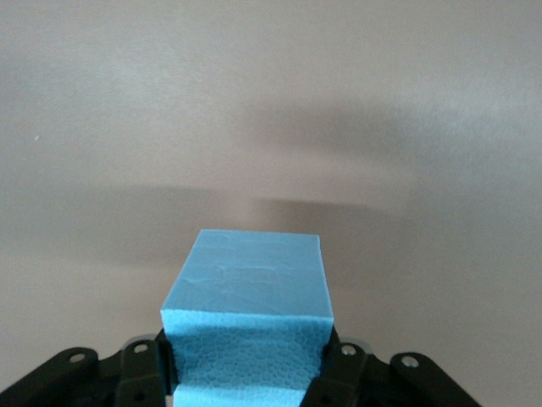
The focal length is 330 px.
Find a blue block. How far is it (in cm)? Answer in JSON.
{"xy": [247, 314], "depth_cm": 11.1}
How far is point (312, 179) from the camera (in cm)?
25.2
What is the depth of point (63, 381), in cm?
9.5
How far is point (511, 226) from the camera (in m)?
0.265
